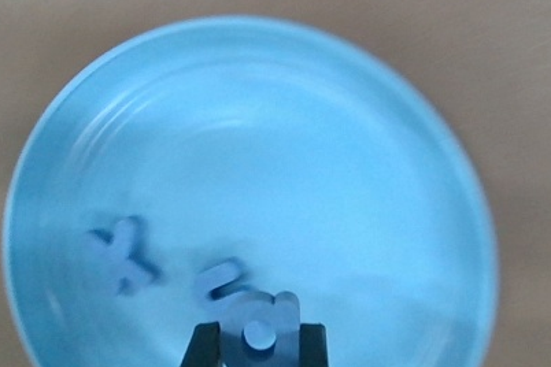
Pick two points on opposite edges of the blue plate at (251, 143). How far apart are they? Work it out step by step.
True span ≈ 19.5 cm
Opposite edges: (6, 219), (487, 207)
Span in the image = √((487 − 6)² + (219 − 207)²) = 481 px
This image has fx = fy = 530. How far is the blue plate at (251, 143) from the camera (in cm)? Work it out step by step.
Depth = focal length × true span / span in the image = 530 × 19.5 / 481 = 21.5 cm
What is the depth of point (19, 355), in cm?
26.0
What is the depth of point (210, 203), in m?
0.231
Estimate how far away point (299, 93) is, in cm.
21.7
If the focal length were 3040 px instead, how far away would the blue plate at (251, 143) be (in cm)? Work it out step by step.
Depth = focal length × true span / span in the image = 3040 × 19.5 / 481 = 123.2 cm
